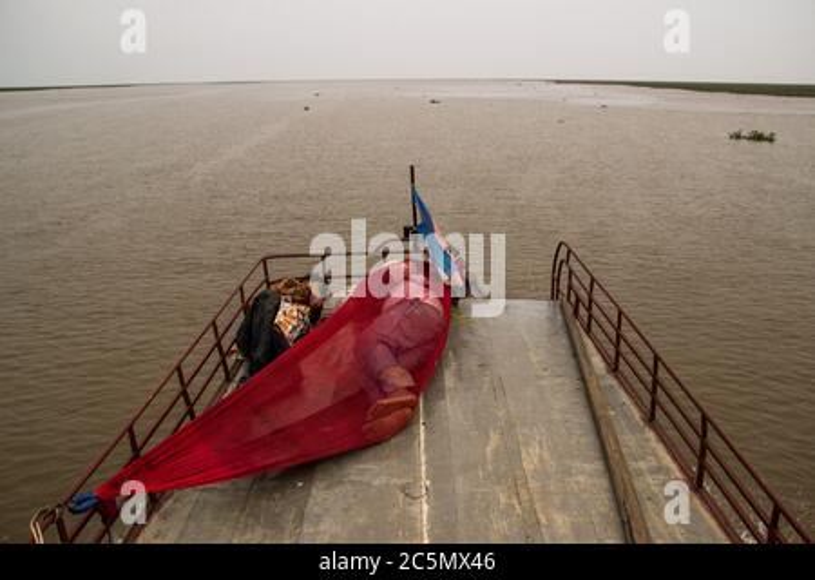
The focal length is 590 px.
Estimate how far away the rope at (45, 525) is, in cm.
473.8
